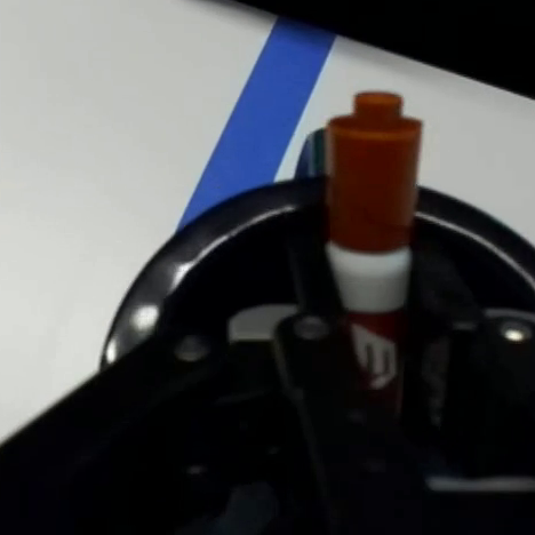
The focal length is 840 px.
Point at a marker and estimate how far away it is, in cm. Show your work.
Pixel: (372, 138)
Edges: (327, 247), (409, 253)
Size in the image = √((409 - 327)² + (253 - 247)²) = 82 px
Real size ≈ 1.6 cm
Depth = focal length · real size / size in the image = 840 · 1.6 / 82 = 16.4 cm
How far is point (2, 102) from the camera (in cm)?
30.1
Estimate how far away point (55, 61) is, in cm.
31.0
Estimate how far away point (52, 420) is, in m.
0.105
